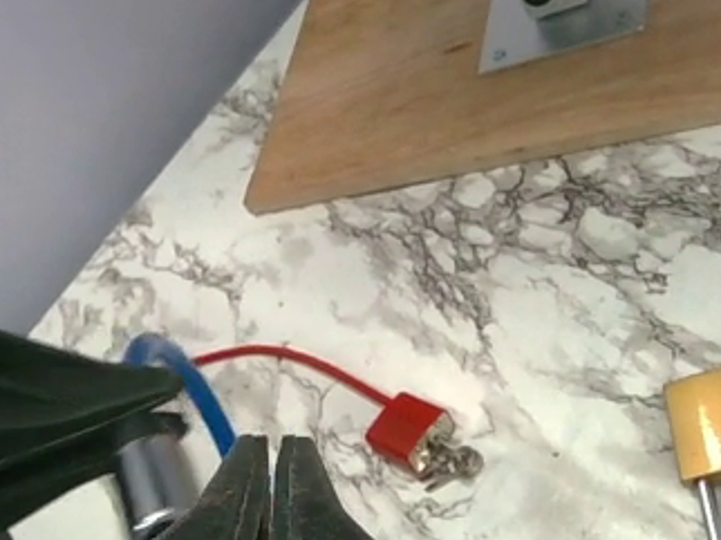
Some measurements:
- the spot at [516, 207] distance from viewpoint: 0.500 m
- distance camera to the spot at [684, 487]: 0.365 m
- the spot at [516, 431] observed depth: 0.422 m
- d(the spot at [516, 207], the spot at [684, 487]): 0.190 m
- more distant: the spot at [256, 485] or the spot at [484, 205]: the spot at [484, 205]
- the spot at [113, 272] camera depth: 0.683 m
